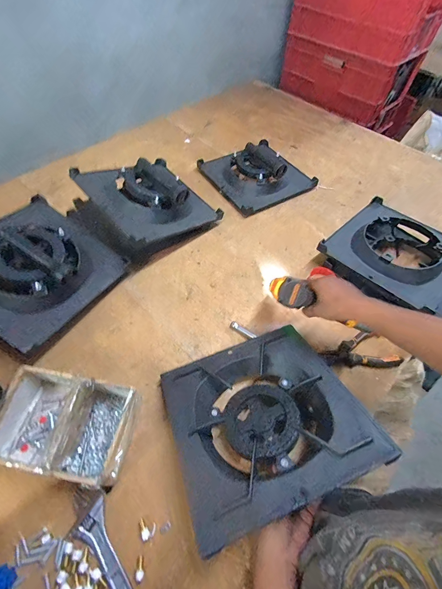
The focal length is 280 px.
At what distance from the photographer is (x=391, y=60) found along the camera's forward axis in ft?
3.926

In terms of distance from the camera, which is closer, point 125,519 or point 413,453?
point 125,519

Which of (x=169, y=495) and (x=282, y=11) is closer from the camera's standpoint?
(x=169, y=495)

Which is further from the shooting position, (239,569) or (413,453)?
(413,453)

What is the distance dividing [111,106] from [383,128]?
131.4 centimetres

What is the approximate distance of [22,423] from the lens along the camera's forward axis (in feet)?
1.746

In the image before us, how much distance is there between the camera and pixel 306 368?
528 millimetres

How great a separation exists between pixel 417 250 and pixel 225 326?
1.910 ft

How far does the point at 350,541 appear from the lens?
30.6 centimetres

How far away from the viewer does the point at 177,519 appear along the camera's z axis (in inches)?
18.24

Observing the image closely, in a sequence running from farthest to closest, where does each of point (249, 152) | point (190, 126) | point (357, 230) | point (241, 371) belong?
1. point (190, 126)
2. point (249, 152)
3. point (357, 230)
4. point (241, 371)

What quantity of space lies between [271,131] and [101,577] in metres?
1.333

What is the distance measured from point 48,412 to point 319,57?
1.650 metres

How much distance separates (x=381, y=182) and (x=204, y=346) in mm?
880

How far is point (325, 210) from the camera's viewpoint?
2.972 ft

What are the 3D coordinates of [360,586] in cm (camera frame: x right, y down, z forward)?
(12.9, 26.9, 26.2)

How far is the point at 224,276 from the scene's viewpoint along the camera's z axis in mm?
745

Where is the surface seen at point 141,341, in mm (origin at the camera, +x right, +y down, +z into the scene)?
(-178, 106, 635)

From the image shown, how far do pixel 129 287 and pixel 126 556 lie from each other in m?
0.508

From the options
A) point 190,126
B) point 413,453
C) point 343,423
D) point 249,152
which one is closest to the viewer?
point 343,423

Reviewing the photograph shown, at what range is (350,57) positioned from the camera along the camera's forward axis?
1.198m

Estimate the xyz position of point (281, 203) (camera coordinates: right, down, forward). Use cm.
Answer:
(19.6, -29.2, 91.4)

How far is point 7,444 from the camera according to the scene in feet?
1.651
